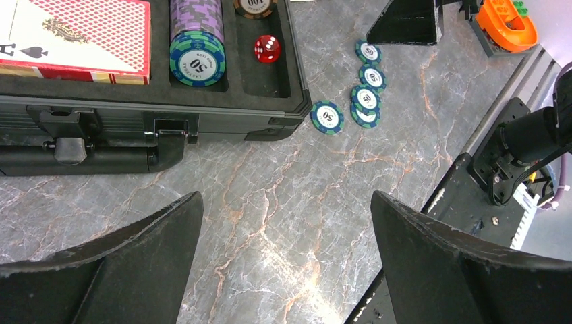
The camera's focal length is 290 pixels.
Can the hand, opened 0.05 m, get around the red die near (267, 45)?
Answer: Yep.
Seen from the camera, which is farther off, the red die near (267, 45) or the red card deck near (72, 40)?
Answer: red die
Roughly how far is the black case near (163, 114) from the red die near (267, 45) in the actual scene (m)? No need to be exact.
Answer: 0.11
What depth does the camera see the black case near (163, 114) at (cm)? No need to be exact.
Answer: 19
